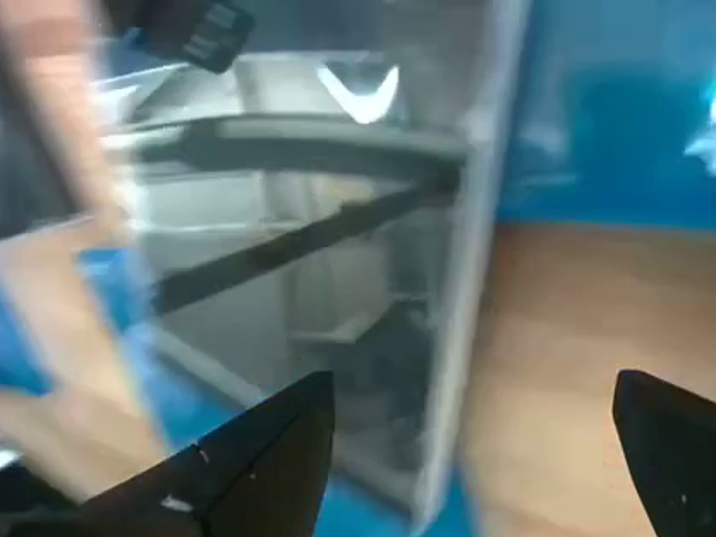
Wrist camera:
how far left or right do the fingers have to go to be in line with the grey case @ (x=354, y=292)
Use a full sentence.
To be in line with the grey case @ (x=354, y=292), the fingertips should slide 36 mm to the left.
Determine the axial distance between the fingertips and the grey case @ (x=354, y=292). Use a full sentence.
Counting only the direction the gripper points, the grey case @ (x=354, y=292) is ahead of the jaw tips by 68 mm.
